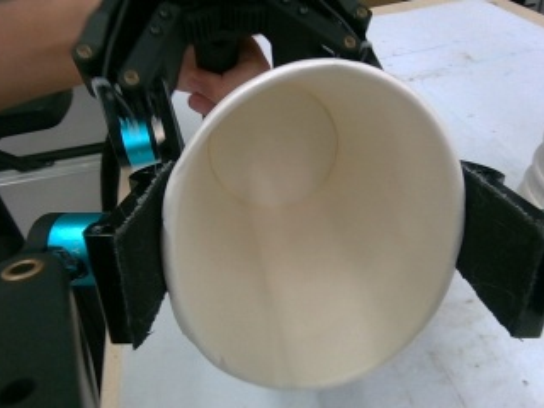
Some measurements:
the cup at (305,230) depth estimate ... 5.5 in
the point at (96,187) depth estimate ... 55.2 in
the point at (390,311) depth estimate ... 4.1 in
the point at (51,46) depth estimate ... 11.2 in
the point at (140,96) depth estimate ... 5.2 in
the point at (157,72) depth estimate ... 5.3 in
